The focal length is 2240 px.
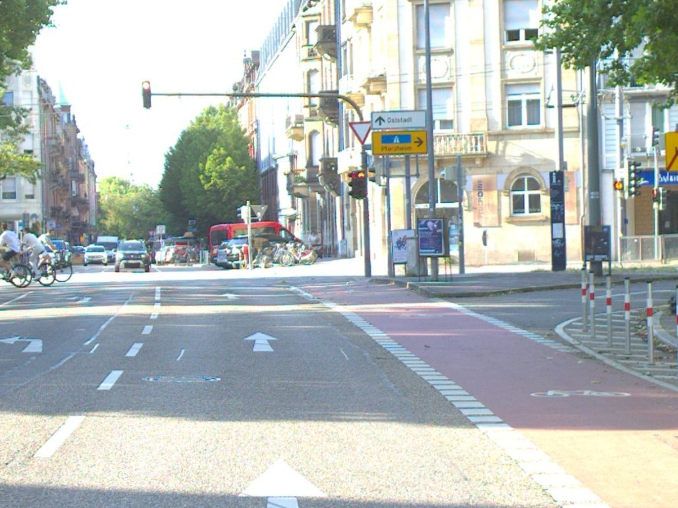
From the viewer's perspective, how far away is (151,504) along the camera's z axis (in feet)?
40.2

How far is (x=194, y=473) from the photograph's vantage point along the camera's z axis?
1368 cm

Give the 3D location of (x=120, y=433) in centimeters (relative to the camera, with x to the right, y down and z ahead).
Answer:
(-157, 128, 1608)

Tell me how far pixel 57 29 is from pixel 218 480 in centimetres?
5637

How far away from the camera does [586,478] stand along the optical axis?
1341 centimetres

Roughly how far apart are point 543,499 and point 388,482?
1249mm

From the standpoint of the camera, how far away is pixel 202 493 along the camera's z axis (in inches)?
495

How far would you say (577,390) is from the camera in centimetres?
2050

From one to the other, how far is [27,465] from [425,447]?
2822 millimetres

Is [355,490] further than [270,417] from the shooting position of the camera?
No

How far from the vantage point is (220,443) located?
1544 cm

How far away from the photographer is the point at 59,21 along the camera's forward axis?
6614cm

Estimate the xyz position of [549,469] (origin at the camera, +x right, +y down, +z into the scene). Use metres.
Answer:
(1.31, 1.34, 13.92)

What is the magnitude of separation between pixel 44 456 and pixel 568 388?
24.1 feet

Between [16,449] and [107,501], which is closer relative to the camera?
[107,501]

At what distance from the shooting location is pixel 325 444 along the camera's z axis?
1542 cm

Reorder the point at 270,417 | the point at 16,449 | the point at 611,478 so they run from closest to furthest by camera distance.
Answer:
the point at 611,478 → the point at 16,449 → the point at 270,417

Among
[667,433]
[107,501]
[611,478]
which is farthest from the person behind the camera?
[667,433]

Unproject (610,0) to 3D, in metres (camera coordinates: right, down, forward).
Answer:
(5.97, -5.54, 49.29)

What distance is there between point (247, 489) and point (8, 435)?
3.58 metres

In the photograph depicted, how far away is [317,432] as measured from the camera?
16.2 metres

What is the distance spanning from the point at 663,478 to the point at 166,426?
469 centimetres

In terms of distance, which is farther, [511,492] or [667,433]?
[667,433]
